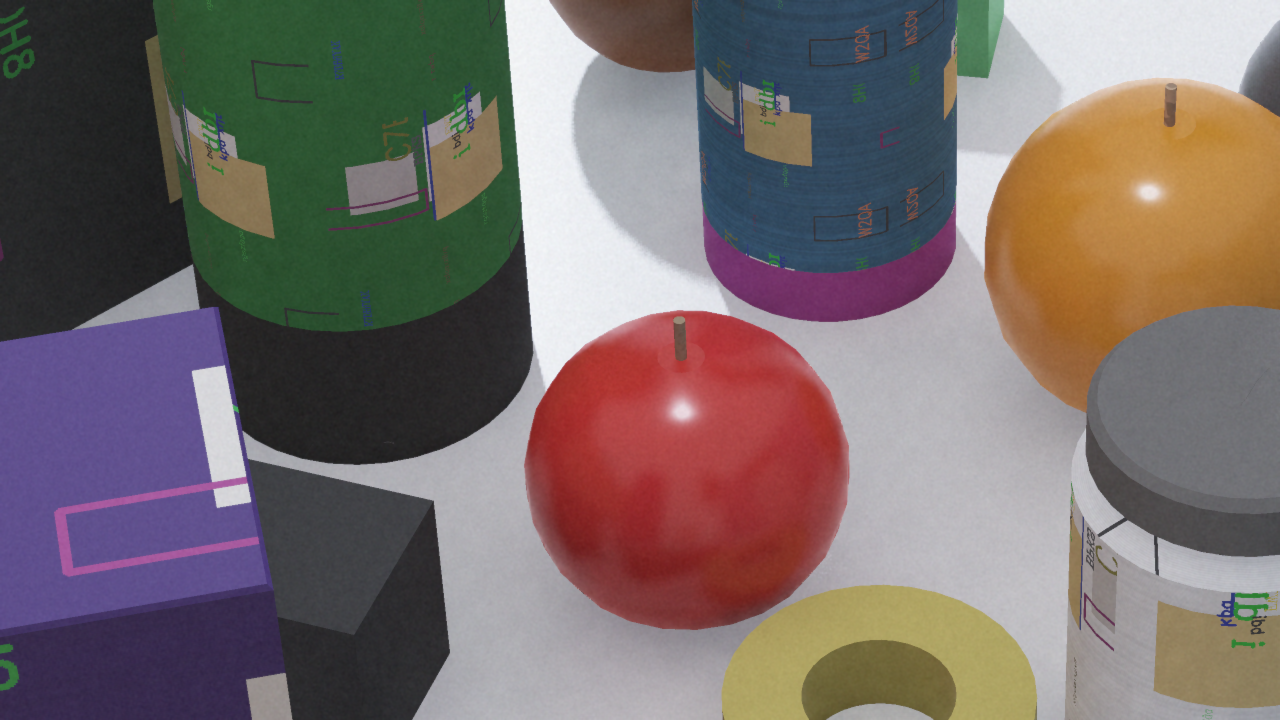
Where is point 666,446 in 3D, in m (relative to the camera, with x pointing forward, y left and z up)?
(0.871, -0.005, -0.018)

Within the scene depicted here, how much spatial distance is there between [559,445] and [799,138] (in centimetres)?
11.1

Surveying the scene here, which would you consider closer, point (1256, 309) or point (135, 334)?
point (135, 334)

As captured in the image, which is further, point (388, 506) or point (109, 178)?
point (109, 178)

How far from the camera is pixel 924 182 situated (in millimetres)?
972

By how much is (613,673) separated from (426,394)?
0.281 feet

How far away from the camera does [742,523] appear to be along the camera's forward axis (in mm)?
873

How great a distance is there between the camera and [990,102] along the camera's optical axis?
1049 mm

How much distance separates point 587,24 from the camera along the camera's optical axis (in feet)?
3.401

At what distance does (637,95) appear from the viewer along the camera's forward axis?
3.470ft

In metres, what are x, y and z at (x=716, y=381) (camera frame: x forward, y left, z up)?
(0.878, -0.016, -0.004)

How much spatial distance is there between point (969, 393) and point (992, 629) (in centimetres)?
9.8

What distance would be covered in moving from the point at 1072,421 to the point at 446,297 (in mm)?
146

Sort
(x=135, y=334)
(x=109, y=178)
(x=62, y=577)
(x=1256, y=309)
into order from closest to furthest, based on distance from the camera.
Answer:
(x=62, y=577)
(x=135, y=334)
(x=1256, y=309)
(x=109, y=178)

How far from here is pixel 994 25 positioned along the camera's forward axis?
105.8cm

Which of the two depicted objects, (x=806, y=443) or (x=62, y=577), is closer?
(x=62, y=577)

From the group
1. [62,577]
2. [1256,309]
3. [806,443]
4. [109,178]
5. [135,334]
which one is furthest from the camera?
[109,178]

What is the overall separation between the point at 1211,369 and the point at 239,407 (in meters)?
0.252

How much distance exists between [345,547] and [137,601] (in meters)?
0.243

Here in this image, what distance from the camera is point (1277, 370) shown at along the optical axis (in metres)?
0.813

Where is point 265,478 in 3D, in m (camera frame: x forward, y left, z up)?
(0.889, 0.079, -0.025)

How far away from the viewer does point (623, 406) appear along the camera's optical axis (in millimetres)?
877

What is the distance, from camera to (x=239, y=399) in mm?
962
